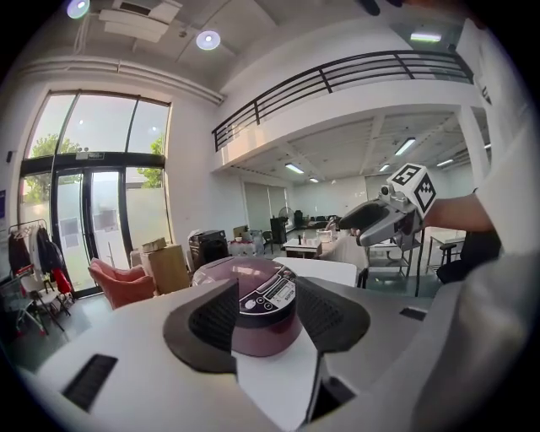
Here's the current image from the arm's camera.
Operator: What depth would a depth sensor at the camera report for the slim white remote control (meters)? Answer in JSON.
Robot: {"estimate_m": null}
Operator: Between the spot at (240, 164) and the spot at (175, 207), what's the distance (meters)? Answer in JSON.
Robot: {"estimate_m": 2.28}
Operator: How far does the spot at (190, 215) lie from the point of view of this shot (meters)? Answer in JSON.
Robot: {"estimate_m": 2.79}
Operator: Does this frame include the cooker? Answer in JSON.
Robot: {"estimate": true}
